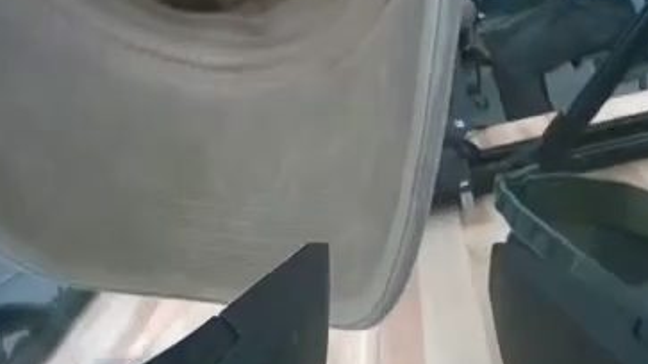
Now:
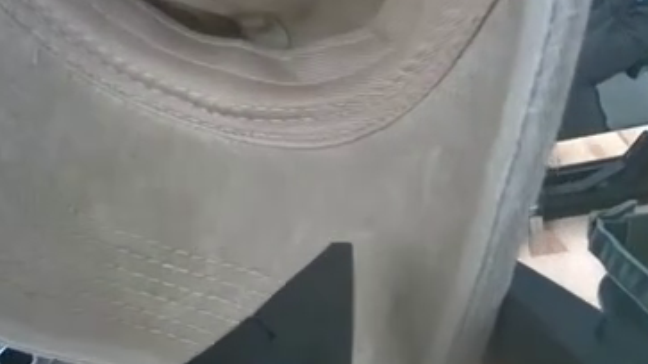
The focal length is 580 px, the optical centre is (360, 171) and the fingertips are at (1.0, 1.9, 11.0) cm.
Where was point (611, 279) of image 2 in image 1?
[513, 232]
